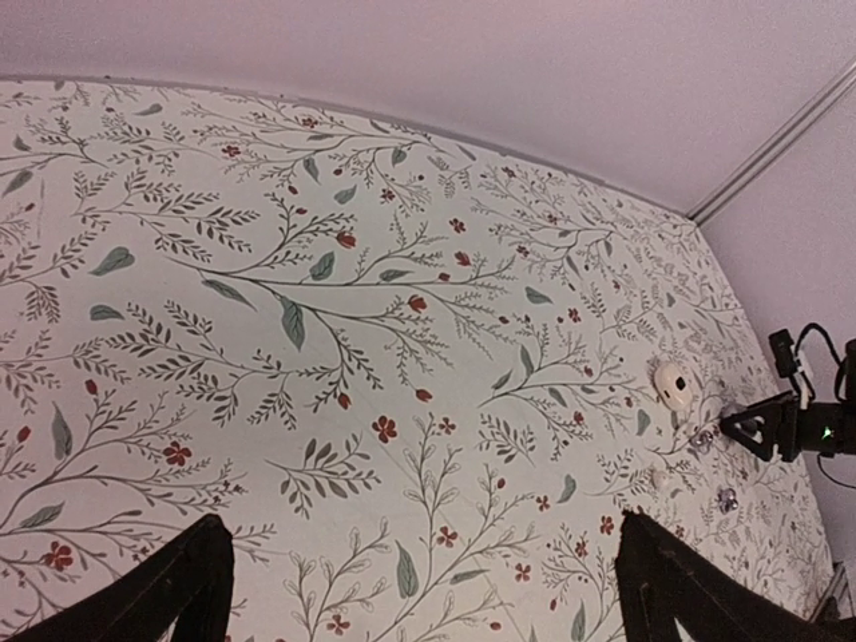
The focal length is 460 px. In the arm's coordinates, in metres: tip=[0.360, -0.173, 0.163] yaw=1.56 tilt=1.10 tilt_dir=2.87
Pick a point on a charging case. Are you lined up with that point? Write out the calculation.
Charging case: at (670, 380)
Where the gripper would land if lowered straight down: (288, 562)
Offset right in the image ≈ 0.350 m
Offset up in the image ≈ 0.172 m
Image right, in the arm's axes = (cos(yaw), sin(yaw)) = (cos(1.56), sin(1.56)) = (0.011, 1.000)
Image up, in the arm's axes = (-sin(yaw), cos(yaw)) = (-1.000, 0.011)
Move = offset right × image right + offset up × image up = 0.350 × (0.011, 1.000) + 0.172 × (-1.000, 0.011) = (-0.168, 0.352) m
New position = tip + move = (0.360, -0.173) + (-0.168, 0.352) = (0.192, 0.179) m
Length of the move = √((-0.168)² + 0.352²) = 0.390 m
Lined up (within 0.02 m)? 0.390 ≥ 0.02, so no
